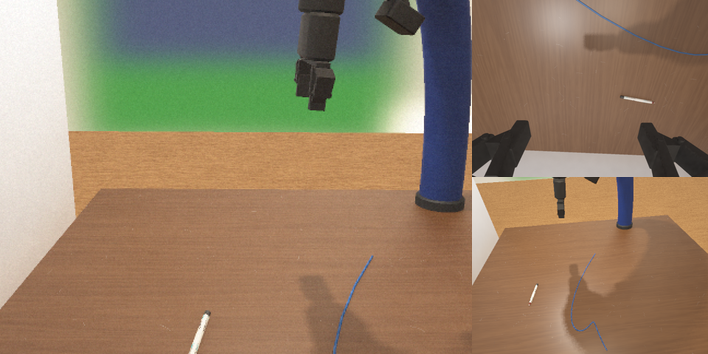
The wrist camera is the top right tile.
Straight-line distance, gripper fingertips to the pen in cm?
29.8 cm

